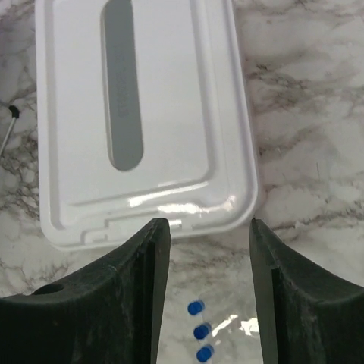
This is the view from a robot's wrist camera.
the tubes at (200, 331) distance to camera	0.401 metres
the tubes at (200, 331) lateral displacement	left 0.019 metres
